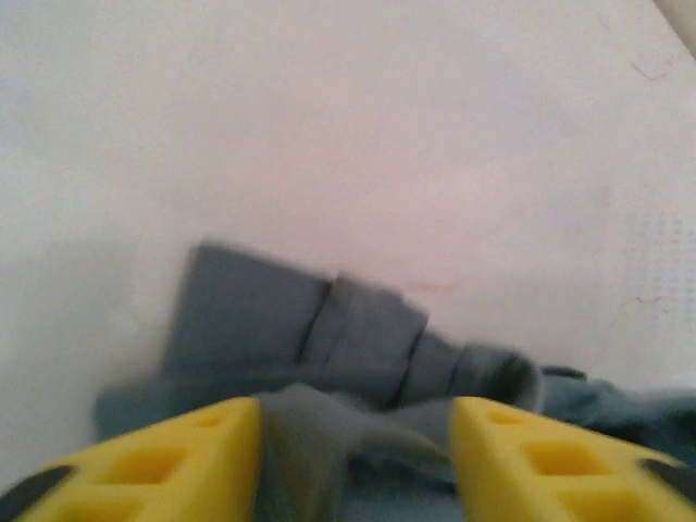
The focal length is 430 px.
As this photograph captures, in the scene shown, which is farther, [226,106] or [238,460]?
[226,106]

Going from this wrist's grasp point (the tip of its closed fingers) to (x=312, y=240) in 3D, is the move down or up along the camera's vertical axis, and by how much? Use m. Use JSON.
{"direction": "up", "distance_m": 0.042}

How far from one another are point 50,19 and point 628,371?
1.180 feet

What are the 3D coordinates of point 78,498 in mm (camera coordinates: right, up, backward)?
(-37, -33, -58)

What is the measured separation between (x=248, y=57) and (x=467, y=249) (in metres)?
0.13

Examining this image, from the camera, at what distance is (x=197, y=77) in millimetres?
144

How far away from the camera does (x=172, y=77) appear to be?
140mm

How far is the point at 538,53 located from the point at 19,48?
247mm

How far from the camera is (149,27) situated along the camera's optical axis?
13.6cm

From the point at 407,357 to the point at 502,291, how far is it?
3.11 inches

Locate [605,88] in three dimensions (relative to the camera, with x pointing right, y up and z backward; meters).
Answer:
(0.173, 0.116, -0.285)

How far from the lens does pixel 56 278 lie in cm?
12.2

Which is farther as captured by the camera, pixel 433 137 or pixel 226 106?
pixel 433 137

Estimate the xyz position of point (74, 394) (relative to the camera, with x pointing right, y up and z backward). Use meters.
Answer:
(-0.080, -0.039, -0.123)

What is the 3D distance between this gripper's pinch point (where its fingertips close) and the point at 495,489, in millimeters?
34

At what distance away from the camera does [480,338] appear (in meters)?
0.21

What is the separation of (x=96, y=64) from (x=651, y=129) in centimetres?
36.3

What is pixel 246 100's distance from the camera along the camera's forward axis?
0.15m

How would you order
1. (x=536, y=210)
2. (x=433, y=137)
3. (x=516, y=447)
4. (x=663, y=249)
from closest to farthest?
(x=516, y=447)
(x=433, y=137)
(x=536, y=210)
(x=663, y=249)

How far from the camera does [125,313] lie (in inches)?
5.16

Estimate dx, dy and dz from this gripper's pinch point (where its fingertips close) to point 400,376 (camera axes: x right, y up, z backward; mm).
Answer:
(19, -12, -79)

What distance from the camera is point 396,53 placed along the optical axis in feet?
0.62

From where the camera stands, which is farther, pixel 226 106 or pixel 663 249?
pixel 663 249

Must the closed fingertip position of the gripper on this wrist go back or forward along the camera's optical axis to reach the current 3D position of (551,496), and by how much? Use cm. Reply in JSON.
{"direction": "back", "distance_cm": 3.8}

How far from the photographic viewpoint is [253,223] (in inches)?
6.04

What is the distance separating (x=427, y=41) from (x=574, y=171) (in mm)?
130

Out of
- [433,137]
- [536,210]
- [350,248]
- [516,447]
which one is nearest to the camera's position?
[516,447]
